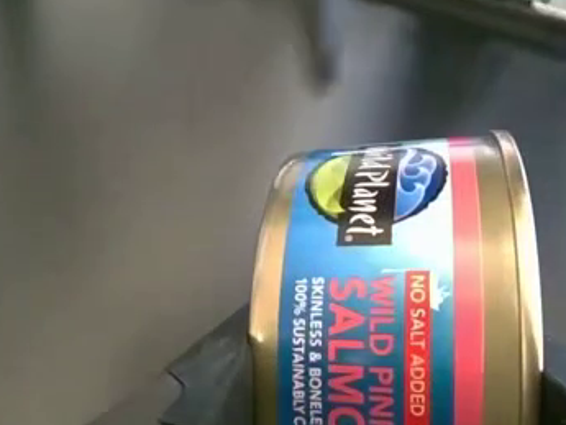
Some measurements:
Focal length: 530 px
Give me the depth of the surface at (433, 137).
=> About 26.6 cm from the camera.
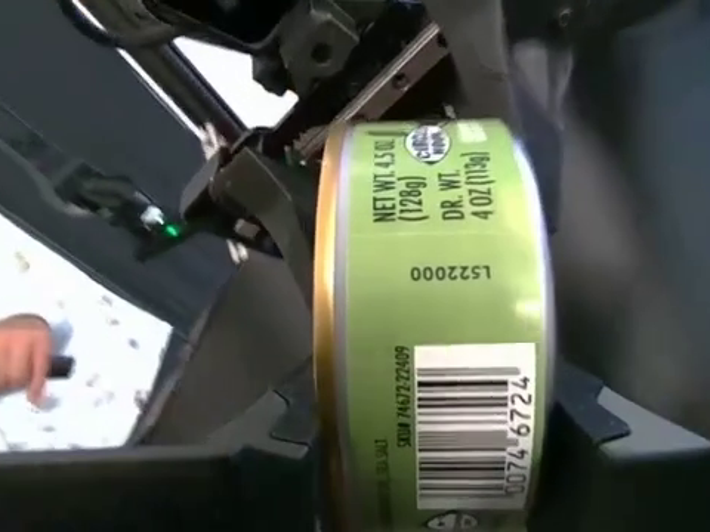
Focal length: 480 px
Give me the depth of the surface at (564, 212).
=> About 24.5 cm from the camera.
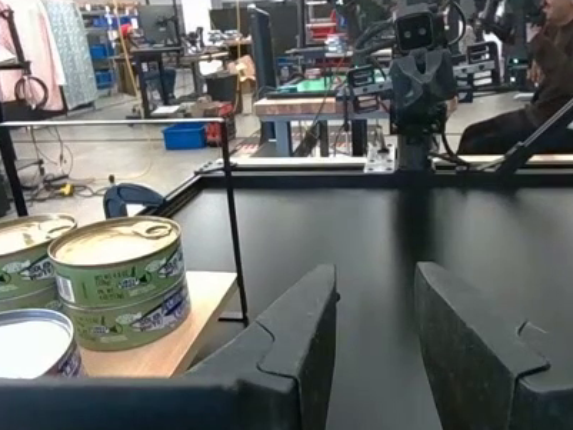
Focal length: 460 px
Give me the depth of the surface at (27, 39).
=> About 392.2 cm from the camera.
